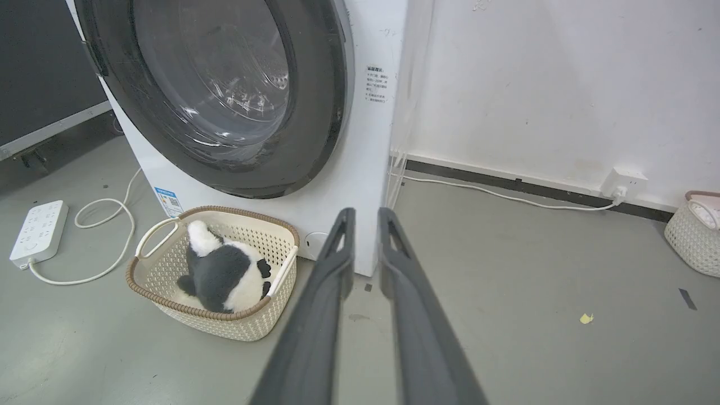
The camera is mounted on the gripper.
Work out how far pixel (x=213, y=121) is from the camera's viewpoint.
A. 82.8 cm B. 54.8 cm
B
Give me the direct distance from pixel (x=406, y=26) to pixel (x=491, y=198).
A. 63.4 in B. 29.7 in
B
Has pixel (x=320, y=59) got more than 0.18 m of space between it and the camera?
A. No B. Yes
B
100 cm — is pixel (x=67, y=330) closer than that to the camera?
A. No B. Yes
B
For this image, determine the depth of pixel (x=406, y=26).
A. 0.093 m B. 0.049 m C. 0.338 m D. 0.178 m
C
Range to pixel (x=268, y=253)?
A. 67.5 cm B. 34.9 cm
A
